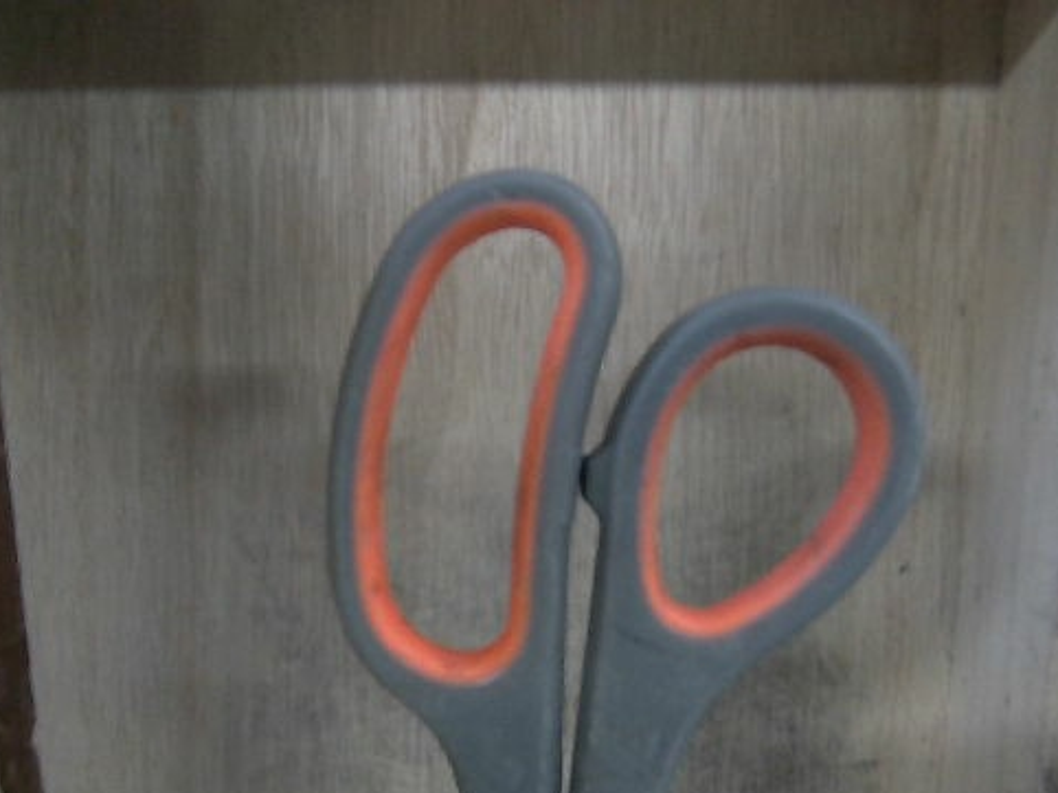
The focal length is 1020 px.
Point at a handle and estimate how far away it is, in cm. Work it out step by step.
Pixel: (492, 697)
Edges: (331, 529), (564, 556)
Size in pixels = √((564 − 331)² + (556 − 529)²) = 235 px
Real size ≈ 3.3 cm
Distance = focal length × real size / size in pixels = 1020 × 3.3 / 235 = 14.3 cm
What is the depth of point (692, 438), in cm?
19.9
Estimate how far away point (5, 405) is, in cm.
20.5
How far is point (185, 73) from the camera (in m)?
0.19
